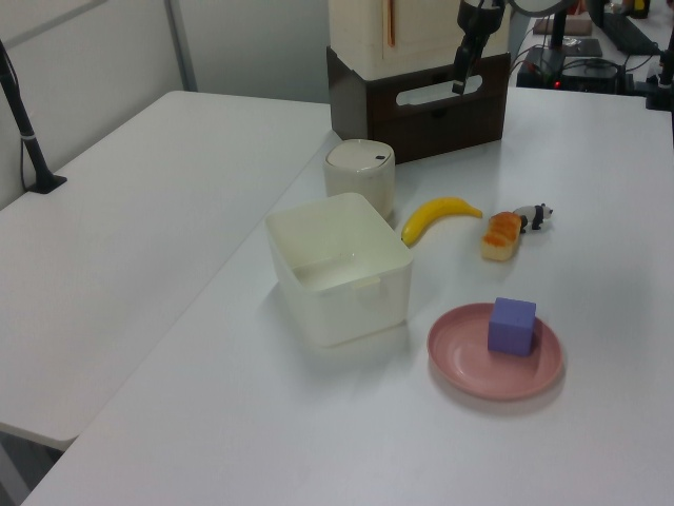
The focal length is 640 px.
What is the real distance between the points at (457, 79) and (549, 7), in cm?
23.6
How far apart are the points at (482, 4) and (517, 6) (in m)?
0.11
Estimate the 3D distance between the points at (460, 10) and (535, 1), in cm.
20.1
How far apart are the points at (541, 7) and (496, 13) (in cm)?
15.7
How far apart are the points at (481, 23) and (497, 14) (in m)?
0.03
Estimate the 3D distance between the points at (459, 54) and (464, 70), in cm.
2.9
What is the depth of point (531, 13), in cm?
92.2
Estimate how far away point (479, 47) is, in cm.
111.2
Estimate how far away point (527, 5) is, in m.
0.91
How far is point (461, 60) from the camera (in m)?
1.09
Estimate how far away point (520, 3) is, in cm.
91.1
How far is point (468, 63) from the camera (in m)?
1.09
